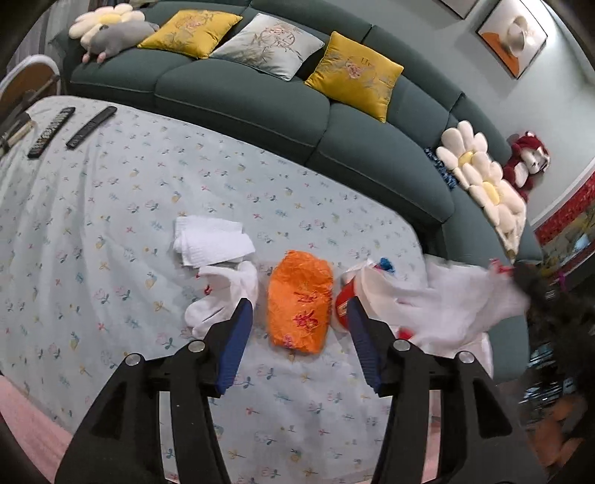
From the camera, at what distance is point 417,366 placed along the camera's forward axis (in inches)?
2.45

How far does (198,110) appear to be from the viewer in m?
0.680

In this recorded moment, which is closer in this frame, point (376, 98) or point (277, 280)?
point (277, 280)

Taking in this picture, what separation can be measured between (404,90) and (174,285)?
1.408 meters

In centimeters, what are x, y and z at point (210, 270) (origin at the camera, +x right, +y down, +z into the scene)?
(-9.7, 3.1, 24.0)

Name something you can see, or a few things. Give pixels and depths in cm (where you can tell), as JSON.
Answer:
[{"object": "red-and-white wrapper", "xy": [344, 303]}, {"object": "crumpled orange wrapper", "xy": [300, 301], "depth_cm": 28.1}, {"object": "floral table", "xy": [112, 209], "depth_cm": 25.1}, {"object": "white plastic bag", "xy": [457, 298]}]

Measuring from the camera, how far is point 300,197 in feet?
1.354

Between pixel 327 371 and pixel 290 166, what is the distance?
37.7 centimetres

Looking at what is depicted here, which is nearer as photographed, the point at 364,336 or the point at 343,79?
the point at 364,336

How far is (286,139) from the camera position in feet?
2.499

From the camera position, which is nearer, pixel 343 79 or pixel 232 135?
pixel 232 135

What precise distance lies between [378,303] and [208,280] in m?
0.205

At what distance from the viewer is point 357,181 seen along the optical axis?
84.4 cm

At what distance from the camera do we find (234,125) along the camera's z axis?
28.50 inches

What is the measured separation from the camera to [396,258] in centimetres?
43.2

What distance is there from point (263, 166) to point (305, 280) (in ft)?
0.787

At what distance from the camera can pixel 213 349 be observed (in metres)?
0.077

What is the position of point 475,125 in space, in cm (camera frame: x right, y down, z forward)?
(120.5, -79.6, 106.2)
